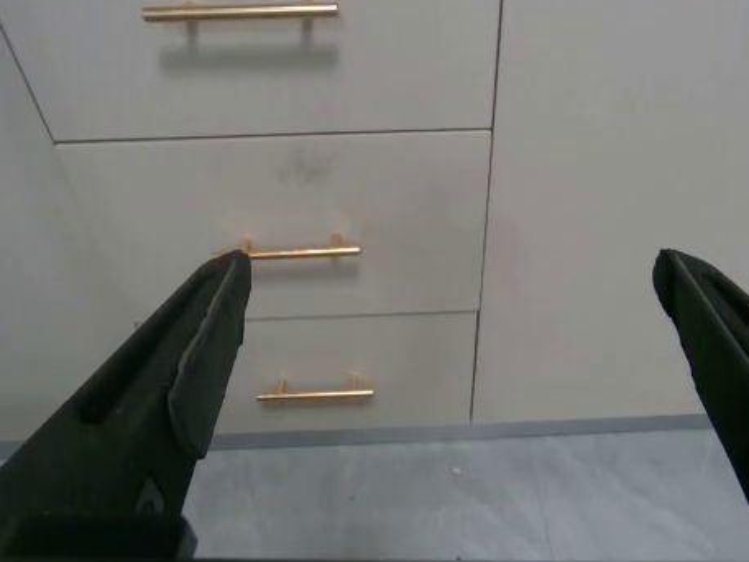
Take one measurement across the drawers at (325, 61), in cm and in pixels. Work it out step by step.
Real span ~ 39.9 cm
Edges: (22, 61), (490, 61)
Span in pixels = 490 - 22 = 468 px
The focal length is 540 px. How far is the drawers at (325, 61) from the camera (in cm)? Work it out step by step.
Depth = focal length * real span / span in pixels = 540 * 39.9 / 468 = 46.0 cm
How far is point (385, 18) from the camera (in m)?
0.442
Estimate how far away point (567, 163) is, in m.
0.536
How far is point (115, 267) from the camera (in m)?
0.588
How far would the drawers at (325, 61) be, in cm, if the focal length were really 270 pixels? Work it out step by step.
Depth = focal length * real span / span in pixels = 270 * 39.9 / 468 = 23.0 cm
